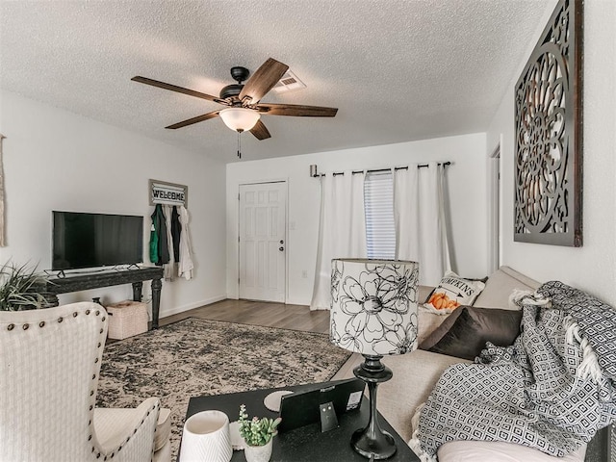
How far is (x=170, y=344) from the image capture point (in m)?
3.29

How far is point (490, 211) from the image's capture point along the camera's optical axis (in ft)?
12.6

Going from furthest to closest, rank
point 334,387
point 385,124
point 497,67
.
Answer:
point 385,124, point 497,67, point 334,387

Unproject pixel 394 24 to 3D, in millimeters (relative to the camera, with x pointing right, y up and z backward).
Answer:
(515, 1233, -1944)

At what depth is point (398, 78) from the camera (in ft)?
8.65

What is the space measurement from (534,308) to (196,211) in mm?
4659

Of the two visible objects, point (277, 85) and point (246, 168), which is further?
point (246, 168)

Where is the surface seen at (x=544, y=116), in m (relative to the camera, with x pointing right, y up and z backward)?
(1.22, 0.59, -1.67)

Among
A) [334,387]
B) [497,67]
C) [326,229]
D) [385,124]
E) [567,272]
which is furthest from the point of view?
[326,229]

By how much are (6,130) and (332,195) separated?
3.66m

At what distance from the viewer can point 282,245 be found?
17.6ft

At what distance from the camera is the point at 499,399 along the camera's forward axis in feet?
3.57

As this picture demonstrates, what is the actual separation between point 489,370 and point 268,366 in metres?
2.00

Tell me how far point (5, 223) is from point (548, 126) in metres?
4.06

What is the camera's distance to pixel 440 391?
120 centimetres

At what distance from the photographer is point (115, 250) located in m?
3.57

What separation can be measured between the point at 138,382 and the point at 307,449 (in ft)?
6.74

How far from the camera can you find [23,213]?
9.77ft

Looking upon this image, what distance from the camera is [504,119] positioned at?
9.46 feet

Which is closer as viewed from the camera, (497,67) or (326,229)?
(497,67)

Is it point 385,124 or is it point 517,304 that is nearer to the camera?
point 517,304

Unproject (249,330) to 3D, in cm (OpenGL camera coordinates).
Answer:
(-68, -116, -377)

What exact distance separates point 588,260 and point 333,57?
1.93m
